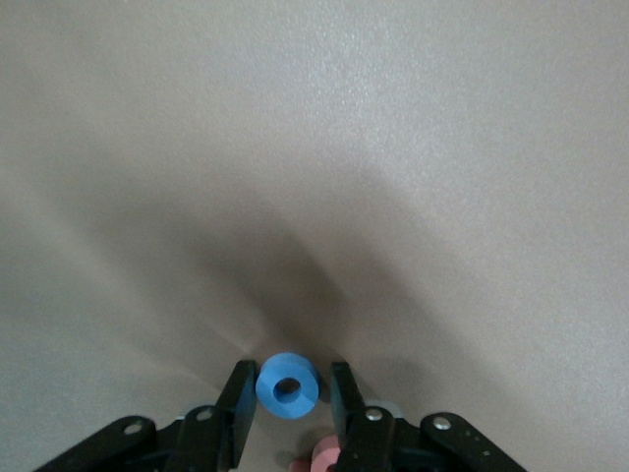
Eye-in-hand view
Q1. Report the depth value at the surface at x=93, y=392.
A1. 0.158 m

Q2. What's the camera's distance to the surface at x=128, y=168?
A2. 0.142 m

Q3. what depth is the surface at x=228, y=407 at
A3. 0.124 m

